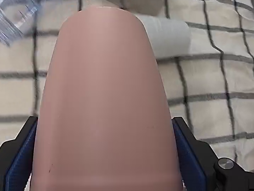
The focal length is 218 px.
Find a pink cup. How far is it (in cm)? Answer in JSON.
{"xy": [103, 107], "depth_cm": 8.5}
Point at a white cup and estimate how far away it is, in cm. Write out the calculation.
Position in the image: (167, 36)
Edges: (160, 59), (164, 17)
Size in the image = √((164 − 160)² + (59 − 17)²) = 42 px
Actual size ≈ 4.6 cm
Distance = focal length × actual size / size in the image = 218 × 4.6 / 42 = 23.9 cm
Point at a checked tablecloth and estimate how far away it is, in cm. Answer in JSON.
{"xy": [213, 72], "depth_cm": 24.6}
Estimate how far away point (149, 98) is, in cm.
9.4
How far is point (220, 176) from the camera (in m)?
0.07
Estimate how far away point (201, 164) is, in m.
0.07
